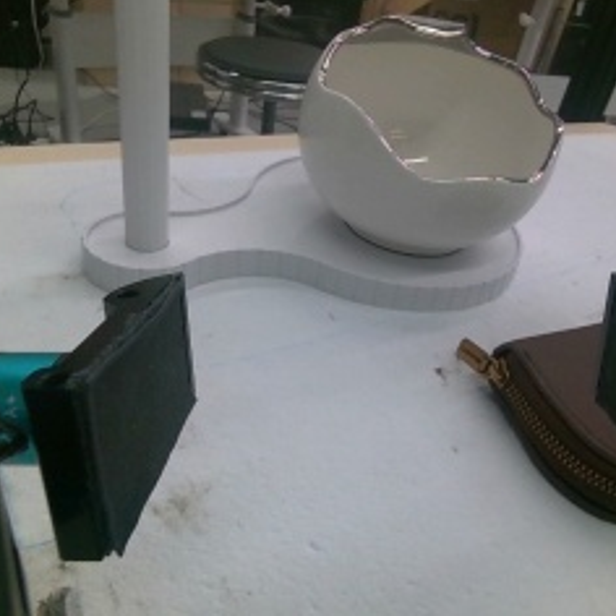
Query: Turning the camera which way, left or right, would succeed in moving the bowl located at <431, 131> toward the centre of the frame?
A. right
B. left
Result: A
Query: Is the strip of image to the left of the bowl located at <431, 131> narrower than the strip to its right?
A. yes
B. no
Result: B
